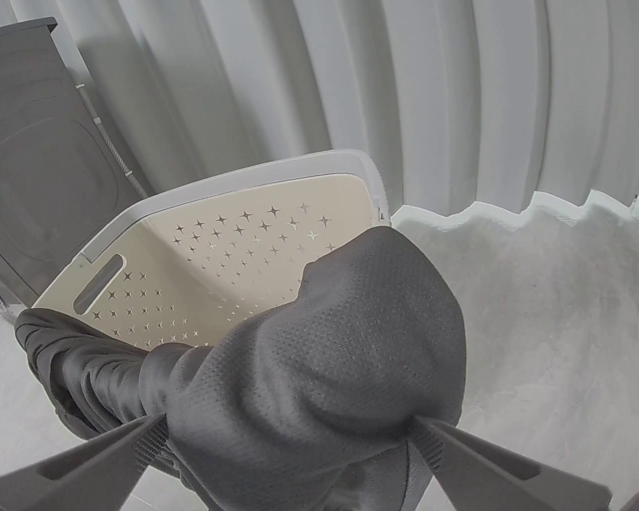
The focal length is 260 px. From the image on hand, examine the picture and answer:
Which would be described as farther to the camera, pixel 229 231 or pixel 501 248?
pixel 501 248

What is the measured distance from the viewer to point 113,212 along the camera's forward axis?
49.0cm

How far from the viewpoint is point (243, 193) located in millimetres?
313

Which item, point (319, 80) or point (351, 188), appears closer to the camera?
point (351, 188)

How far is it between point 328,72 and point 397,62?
0.159 m

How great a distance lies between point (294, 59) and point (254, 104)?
154mm

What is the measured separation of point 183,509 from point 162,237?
1.538ft

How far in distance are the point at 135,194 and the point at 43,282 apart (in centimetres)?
32.2

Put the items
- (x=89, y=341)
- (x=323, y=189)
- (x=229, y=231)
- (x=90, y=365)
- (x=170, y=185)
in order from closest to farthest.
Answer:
(x=90, y=365), (x=89, y=341), (x=323, y=189), (x=229, y=231), (x=170, y=185)

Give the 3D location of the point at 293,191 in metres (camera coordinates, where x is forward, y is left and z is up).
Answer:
(0.300, 0.029, 0.075)

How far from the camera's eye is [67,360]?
0.474 ft

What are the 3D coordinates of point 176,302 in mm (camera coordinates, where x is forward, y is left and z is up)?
(411, 253, -80)

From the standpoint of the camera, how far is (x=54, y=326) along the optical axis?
0.178 metres

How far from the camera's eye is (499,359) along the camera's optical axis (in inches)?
15.42

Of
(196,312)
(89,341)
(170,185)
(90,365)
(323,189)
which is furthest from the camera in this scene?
(170,185)

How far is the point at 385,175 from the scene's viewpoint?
665mm

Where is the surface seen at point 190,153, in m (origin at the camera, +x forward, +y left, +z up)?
(0.658, 0.353, 0.298)

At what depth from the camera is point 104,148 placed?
1.543ft

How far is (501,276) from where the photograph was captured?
53.4 cm

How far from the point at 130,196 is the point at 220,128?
294 millimetres

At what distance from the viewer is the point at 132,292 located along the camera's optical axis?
0.336m

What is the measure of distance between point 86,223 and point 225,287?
35.0 centimetres
